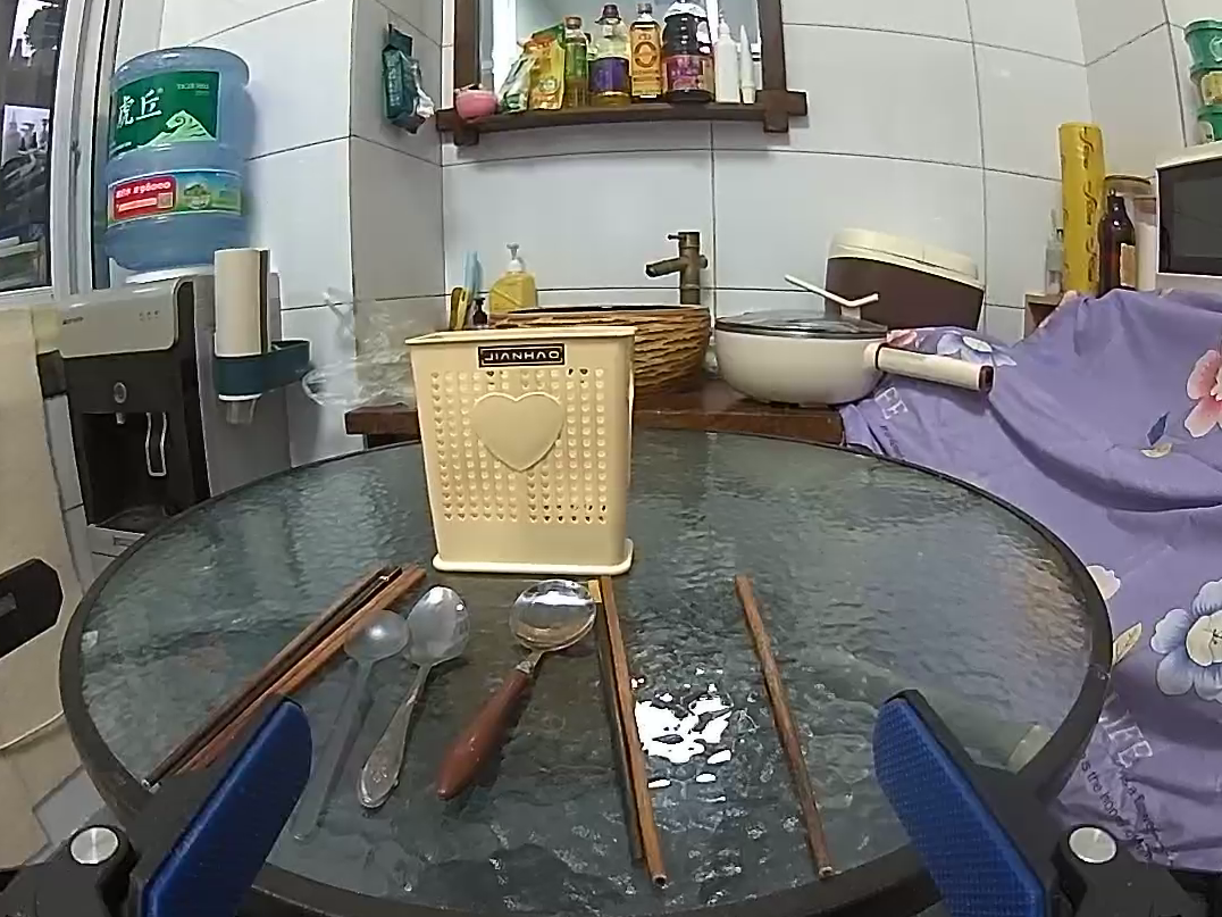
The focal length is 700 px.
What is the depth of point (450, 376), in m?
0.430
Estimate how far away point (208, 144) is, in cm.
93.2
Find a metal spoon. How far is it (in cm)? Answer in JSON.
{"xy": [441, 619], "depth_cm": 36.1}
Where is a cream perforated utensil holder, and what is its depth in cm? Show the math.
Location: (522, 414)
Edge pixels: (520, 330), (520, 573)
Size in pixels = 573 − 330 = 243 px
Actual size ≈ 16.0 cm
Distance = focal length × actual size / size in pixels = 700 × 16.0 / 243 = 46.1 cm
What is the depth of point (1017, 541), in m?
0.487
